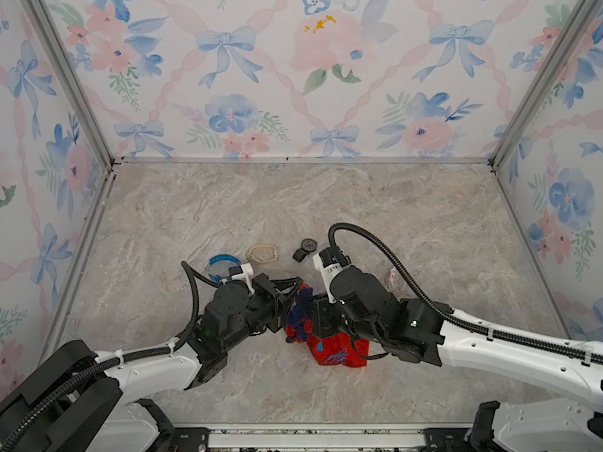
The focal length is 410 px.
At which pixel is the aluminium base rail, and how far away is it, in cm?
(269, 450), 77.1 cm
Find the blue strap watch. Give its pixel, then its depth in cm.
(219, 268), 100.7 cm
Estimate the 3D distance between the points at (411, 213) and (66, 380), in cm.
90.2
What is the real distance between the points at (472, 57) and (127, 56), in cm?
85.7
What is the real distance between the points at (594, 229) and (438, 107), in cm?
47.0
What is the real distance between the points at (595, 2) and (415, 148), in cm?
52.6
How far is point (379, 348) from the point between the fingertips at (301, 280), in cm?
24.3
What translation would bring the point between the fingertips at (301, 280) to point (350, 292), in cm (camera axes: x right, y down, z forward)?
5.7, -2.8, -23.8
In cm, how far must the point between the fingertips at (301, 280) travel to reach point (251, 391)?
24.9
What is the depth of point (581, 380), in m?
0.44
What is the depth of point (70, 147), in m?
1.09
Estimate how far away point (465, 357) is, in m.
0.52
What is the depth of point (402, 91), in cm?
109.5
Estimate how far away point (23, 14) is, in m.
0.88
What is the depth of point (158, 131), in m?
1.20
